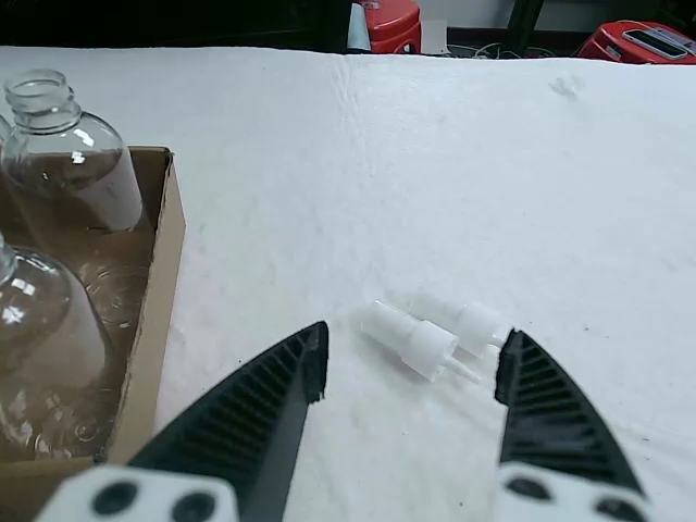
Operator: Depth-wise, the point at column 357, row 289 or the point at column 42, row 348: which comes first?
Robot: The point at column 42, row 348
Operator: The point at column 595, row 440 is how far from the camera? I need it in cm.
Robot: 9.0 cm
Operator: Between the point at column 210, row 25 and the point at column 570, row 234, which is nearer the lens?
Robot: The point at column 570, row 234
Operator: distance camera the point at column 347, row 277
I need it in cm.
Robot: 25.7 cm
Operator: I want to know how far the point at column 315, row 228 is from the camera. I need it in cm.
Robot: 27.8 cm
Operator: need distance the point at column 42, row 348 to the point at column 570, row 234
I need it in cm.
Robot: 26.8 cm
